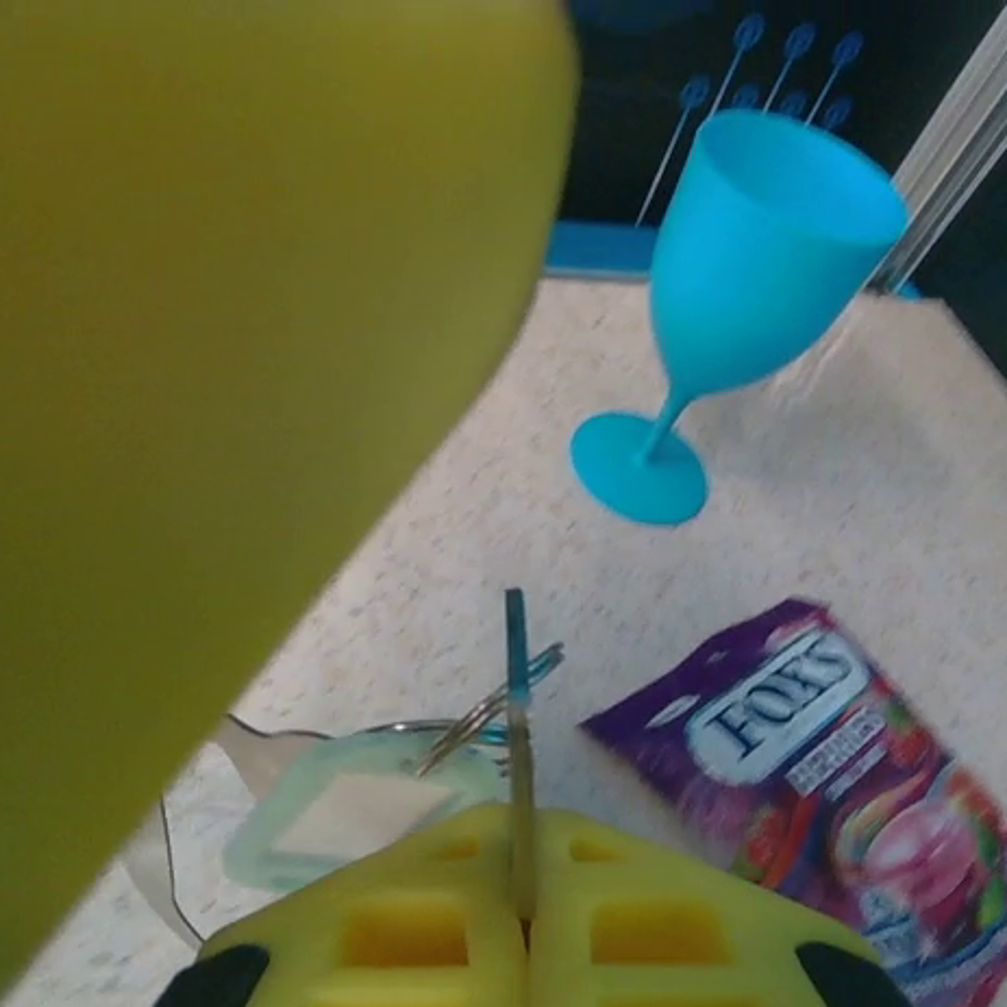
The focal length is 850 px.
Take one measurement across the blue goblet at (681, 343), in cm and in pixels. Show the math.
Real size: about 18.3 cm
Edge pixels: (582, 479), (832, 137)
Size in pixels = sqrt((832 - 582)^2 + (479 - 137)^2) = 424 px
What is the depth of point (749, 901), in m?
0.07
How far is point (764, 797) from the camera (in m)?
0.31
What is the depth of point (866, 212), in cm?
32.2
